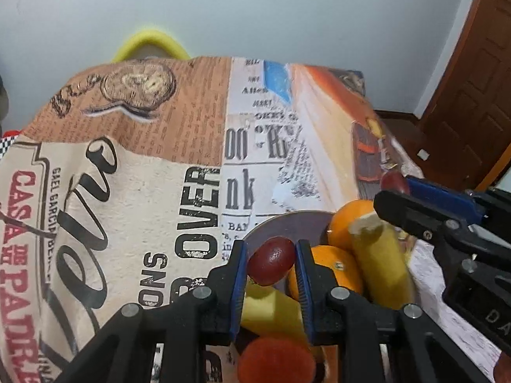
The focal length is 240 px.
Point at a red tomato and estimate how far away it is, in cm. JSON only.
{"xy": [276, 369], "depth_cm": 10.4}
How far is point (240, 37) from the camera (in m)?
1.00
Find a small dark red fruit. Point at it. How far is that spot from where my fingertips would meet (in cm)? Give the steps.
Where the fingertips would meet: at (273, 248), depth: about 13.1 cm
Small dark red fruit: at (271, 261), depth: about 11.0 cm
Forward = object depth - fingertip depth = 11.0 - 13.1 = -2.1 cm
Right of the fingertips: about -0.1 cm
Down from the fingertips: about 0.1 cm
Distance = sqrt(forward^2 + right^2 + down^2) = sqrt((-2.1)^2 + (-0.1)^2 + 0.1^2) = 2.1 cm
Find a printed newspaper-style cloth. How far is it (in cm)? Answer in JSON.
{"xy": [130, 186], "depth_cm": 23.2}
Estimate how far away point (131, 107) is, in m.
0.28
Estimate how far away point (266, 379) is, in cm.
10.0
